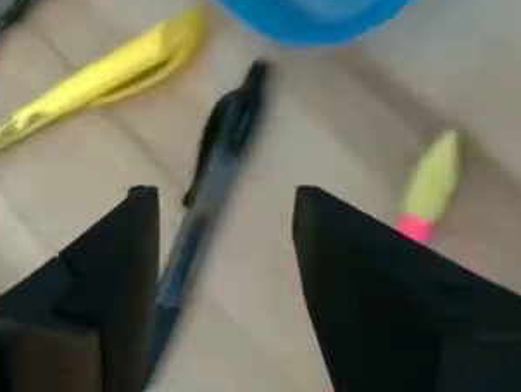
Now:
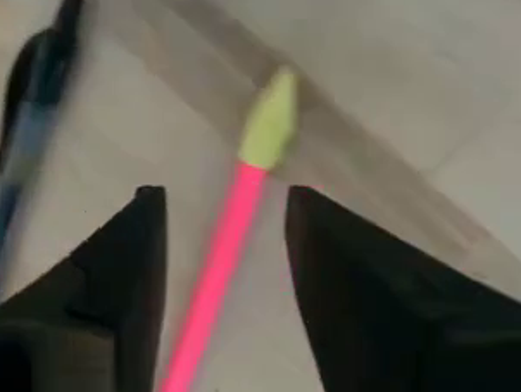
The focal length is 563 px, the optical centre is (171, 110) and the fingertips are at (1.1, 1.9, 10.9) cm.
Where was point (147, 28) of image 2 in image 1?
[323, 90]
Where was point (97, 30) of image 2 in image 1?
[278, 91]
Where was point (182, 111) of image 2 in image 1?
[350, 163]
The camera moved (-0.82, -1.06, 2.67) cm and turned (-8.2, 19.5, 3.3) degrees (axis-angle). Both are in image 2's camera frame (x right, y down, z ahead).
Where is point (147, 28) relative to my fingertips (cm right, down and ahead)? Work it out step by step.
Match in image 1: (323, 90)
Lens distortion: small
Corrected for the turn = (323, 90) rotated by (8.2, -19.5, -3.3) degrees = (125, 6)
Disparity in x = 125 - 147 = -22 px
Pixels from centre = 125 - 171 = -46 px
Depth = (focal length * move right - pixels from centre * move ahead) / disparity = (563 * (-0.82) - (-46) * 2.67) / (-22) = (-461.66 - (-122.82)) / (-22) = -338.84 / (-22) = 15.4 cm
Right of the camera = (x - centre x) * depth / focal length = (147 - 171) * 15.4 / 563 = -0.7 cm
Down from the camera = (y - centre y) * depth / focal length = (28 - 110) * 15.4 / 563 = -2.2 cm
From the fingertips = (right, down, depth) - fingertips = (-0.7, -2.2, 15.4) - (1.1, 1.9, 10.9) = (-1.8, -4.1, 4.5) cm
Is that point where the fingertips would close? no
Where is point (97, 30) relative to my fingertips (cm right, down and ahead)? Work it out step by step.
Match in image 1: (278, 91)
Lens distortion: small
Corrected for the turn = (278, 91) rotated by (8.2, -19.5, -3.3) degrees = (81, 8)
Disparity in y = 8 - 30 = -22 px
Pixels from centre = 8 - 110 = -102 px
Depth = (focal length * move down - pixels from centre * move ahead) / disparity = (563 * (-1.06) - (-102) * 2.67) / (-22) = (-596.78 - (-272.34)) / (-22) = -324.44 / (-22) = 14.7 cm
Right of the camera = (x - centre x) * depth / focal length = (97 - 171) * 14.7 / 563 = -1.9 cm
Down from the camera = (y - centre y) * depth / focal length = (30 - 110) * 14.7 / 563 = -2.1 cm
From the fingertips = (right, down, depth) - fingertips = (-1.9, -2.1, 14.7) - (1.1, 1.9, 10.9) = (-3.0, -4.0, 3.8) cm
Is that point where the fingertips would close? no
